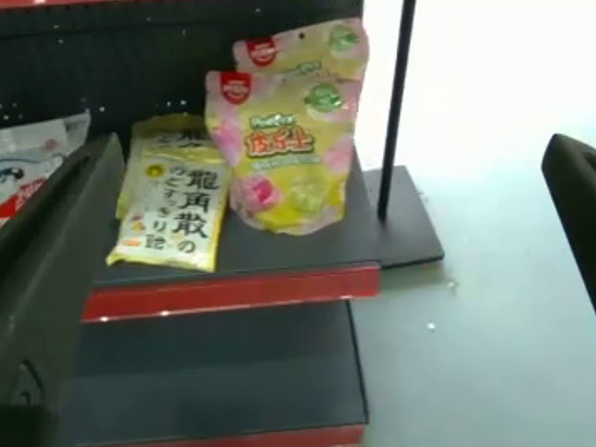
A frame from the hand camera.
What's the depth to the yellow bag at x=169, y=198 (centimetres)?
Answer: I'd estimate 71.0 cm.
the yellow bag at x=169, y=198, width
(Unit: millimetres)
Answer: I'd say 118 mm.
